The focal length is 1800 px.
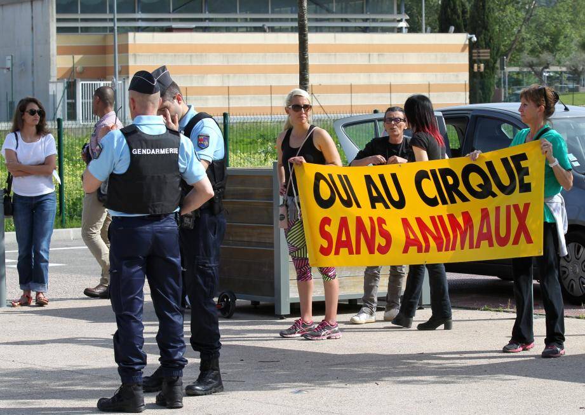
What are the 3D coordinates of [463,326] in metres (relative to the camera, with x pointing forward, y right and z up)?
(15.23, 1.44, -1.00)

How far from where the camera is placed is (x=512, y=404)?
10189mm

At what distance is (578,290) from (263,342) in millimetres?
4123

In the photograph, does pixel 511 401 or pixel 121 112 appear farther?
pixel 121 112

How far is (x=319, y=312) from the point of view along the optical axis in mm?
16683

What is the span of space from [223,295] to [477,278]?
5855mm

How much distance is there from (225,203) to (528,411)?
741cm

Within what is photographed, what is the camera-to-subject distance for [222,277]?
17177 millimetres

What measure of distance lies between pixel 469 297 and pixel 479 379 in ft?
23.4

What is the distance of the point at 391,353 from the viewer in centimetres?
1312

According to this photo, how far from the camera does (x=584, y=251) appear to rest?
16883 mm

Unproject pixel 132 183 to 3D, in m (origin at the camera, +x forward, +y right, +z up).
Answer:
(9.91, -0.88, 0.13)

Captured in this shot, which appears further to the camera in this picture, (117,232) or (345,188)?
(345,188)

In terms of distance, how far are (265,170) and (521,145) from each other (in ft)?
12.3

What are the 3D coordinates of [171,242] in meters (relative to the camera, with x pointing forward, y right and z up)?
(10.17, -0.68, -0.20)

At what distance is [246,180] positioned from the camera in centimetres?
1652

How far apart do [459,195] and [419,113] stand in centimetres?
117

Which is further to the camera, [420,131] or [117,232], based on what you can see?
[420,131]

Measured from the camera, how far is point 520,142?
13216 mm

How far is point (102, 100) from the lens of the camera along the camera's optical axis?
55.3 feet

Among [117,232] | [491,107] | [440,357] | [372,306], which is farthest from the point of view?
[491,107]

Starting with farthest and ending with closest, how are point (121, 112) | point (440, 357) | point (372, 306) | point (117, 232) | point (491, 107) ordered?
point (121, 112) → point (491, 107) → point (372, 306) → point (440, 357) → point (117, 232)

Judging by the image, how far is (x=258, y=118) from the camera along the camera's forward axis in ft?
185
